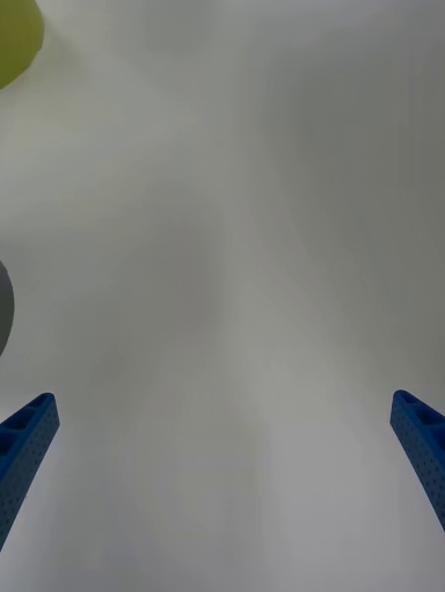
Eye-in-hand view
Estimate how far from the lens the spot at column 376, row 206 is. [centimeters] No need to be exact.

39

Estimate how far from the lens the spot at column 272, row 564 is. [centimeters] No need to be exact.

33

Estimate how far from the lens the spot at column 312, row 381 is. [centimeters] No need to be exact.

36

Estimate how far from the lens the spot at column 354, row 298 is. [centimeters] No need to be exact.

37

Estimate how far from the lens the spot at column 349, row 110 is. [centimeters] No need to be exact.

42

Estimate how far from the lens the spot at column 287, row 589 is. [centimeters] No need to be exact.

33

